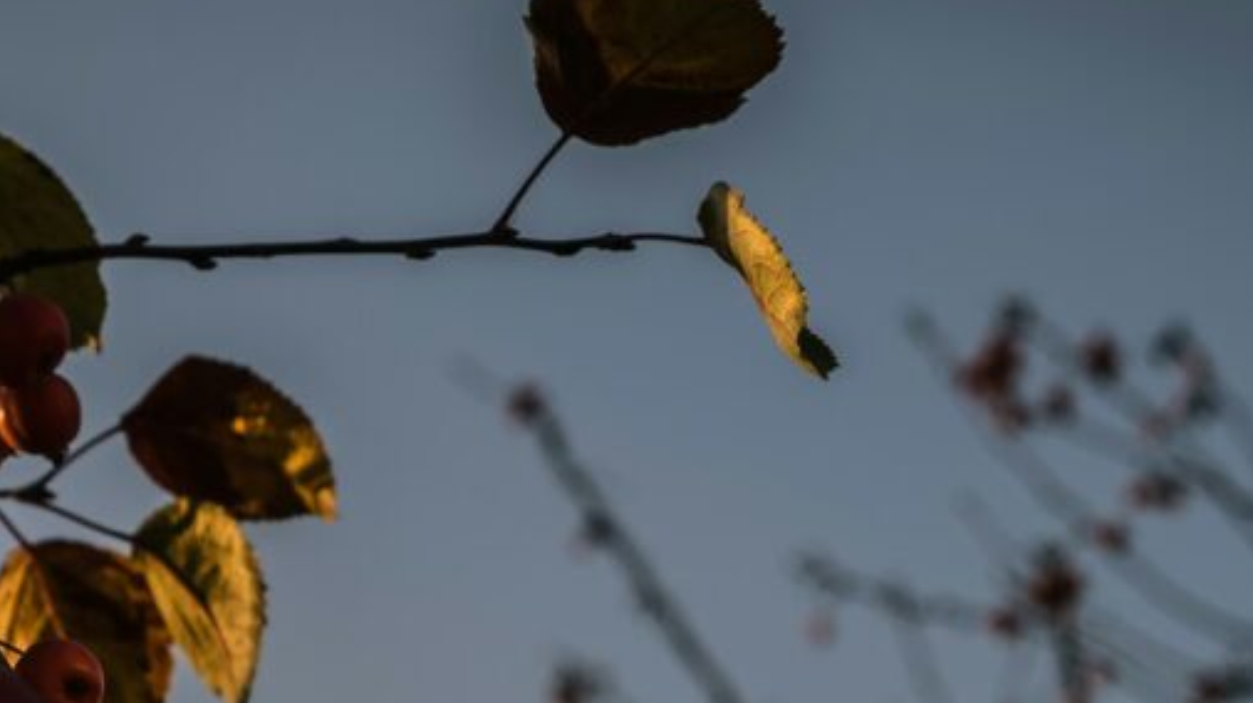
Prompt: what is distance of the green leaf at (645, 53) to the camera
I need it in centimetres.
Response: About 39.8 cm from the camera.

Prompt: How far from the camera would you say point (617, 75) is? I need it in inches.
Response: Approximately 15.8 in.

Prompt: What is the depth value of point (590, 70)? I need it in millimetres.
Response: 401 mm.

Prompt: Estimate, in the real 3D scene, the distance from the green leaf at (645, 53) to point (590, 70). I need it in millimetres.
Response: Close to 9 mm.

